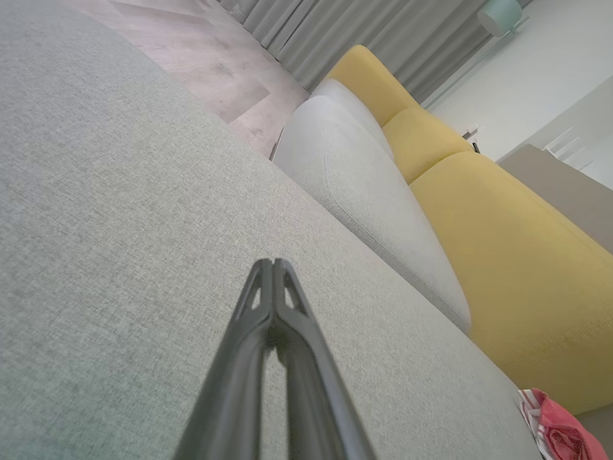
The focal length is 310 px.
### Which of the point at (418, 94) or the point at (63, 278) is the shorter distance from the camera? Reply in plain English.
The closer one is the point at (63, 278).

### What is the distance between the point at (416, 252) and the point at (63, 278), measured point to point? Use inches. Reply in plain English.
My estimate is 27.8 inches.

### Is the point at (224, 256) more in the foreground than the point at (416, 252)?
Yes.

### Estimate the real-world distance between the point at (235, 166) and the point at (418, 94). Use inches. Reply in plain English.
I get 145.0 inches.

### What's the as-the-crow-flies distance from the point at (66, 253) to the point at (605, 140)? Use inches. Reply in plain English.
Straight line: 88.9 inches.

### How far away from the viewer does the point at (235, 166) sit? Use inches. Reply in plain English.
11.8 inches from the camera.

